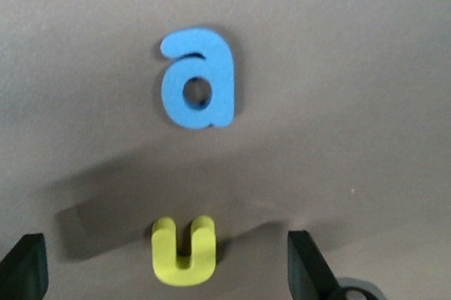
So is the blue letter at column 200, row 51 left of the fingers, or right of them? Right
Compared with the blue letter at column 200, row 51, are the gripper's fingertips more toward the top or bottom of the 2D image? Bottom
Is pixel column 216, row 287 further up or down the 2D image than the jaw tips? Down
